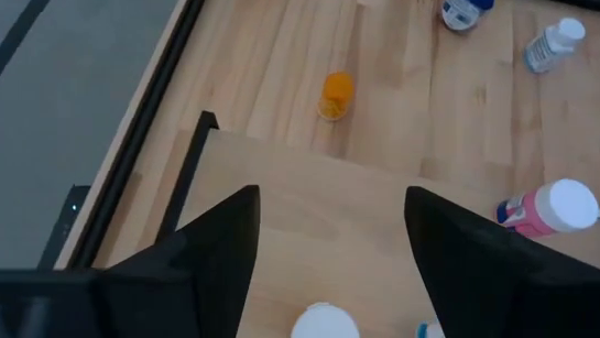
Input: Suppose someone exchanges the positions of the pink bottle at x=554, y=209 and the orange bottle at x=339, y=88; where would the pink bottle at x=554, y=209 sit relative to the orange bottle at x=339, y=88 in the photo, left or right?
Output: left
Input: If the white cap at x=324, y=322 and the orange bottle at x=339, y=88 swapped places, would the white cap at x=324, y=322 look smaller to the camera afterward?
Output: yes
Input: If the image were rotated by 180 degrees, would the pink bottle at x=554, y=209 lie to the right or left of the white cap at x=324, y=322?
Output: left
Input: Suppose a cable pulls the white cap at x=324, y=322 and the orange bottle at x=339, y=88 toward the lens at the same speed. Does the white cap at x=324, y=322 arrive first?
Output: yes
